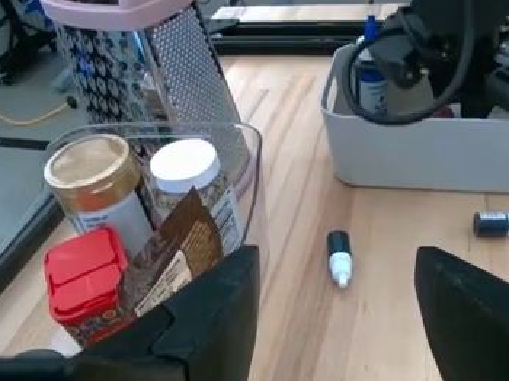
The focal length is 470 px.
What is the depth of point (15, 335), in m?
0.354
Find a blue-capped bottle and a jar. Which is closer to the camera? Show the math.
Blue-capped bottle: pixel (373, 92), depth ~ 42.2 cm
Jar: pixel (92, 169), depth ~ 31.2 cm
Comparison: 31.2 < 42.2
Closer to the camera: jar
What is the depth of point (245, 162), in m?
0.446
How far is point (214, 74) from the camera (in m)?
0.393
